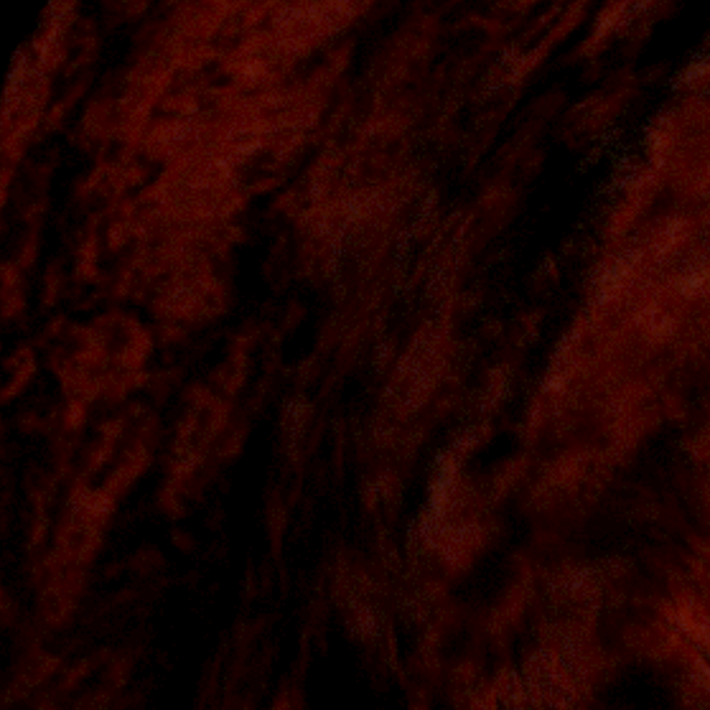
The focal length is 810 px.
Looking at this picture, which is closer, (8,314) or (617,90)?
(617,90)

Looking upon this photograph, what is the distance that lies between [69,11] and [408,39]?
93 centimetres

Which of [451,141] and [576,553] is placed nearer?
[576,553]

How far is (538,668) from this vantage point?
45.9 inches

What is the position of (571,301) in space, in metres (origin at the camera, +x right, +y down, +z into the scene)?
(0.36, -0.09, 1.30)

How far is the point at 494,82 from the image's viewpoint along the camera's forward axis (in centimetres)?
172

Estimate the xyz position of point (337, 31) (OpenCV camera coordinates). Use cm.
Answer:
(-4, -81, 196)

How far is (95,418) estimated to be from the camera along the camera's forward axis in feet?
7.03

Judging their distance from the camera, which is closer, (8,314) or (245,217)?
(245,217)

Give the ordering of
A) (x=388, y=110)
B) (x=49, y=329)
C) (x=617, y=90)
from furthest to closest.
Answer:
(x=49, y=329), (x=388, y=110), (x=617, y=90)

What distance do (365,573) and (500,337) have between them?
49cm

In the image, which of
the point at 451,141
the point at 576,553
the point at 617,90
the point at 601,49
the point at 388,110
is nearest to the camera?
the point at 576,553

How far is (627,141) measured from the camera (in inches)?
53.9

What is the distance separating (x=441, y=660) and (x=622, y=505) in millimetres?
391

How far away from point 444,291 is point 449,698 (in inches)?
26.4

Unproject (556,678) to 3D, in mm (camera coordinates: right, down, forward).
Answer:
(280, 428, 1141)

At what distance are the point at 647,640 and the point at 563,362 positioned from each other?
0.41 m

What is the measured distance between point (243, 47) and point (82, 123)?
1.50ft

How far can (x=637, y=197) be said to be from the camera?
130 cm

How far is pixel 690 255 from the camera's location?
1191 millimetres

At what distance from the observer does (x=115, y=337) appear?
6.97 feet

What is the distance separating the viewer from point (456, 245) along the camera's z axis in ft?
5.06

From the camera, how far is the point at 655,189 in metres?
1.28
